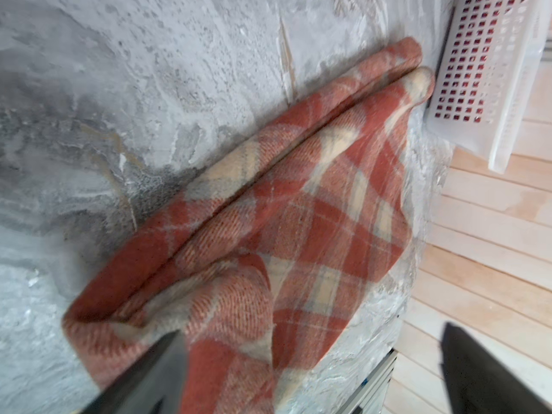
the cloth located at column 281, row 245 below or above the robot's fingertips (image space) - above
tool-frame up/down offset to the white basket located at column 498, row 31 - 79 mm up
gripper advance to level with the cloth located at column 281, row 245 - 105 mm
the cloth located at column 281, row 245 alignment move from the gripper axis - 23 mm left and 49 mm down
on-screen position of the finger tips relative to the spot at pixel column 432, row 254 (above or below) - below
